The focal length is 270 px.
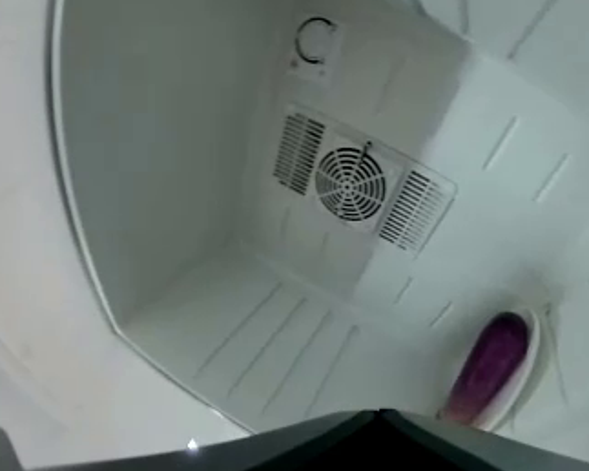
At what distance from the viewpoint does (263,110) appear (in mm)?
326

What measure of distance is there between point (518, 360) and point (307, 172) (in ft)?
1.000

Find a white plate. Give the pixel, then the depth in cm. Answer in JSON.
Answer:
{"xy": [537, 331], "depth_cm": 18.0}

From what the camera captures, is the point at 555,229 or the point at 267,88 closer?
the point at 555,229

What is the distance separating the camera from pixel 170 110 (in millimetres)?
237

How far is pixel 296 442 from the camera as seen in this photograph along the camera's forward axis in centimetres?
6.8

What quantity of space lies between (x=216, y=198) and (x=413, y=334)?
31.6 centimetres

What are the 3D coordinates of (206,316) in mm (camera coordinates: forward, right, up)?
(338, -110, -95)

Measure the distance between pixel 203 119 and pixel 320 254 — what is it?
0.687ft

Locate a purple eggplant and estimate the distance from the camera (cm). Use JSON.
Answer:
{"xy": [491, 364], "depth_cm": 19.2}

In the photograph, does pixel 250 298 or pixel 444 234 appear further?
pixel 250 298

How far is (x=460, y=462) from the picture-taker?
0.047 meters

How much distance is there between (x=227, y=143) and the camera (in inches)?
12.55

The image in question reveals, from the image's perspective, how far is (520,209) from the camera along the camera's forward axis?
21.1 cm

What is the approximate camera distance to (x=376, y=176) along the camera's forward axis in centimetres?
28.4

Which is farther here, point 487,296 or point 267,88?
point 267,88

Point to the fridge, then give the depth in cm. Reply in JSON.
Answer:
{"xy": [199, 185], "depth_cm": 31.6}

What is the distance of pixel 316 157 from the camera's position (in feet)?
1.040

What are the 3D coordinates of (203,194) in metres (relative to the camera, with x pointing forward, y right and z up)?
(0.329, -0.104, 0.047)

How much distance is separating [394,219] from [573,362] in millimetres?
230
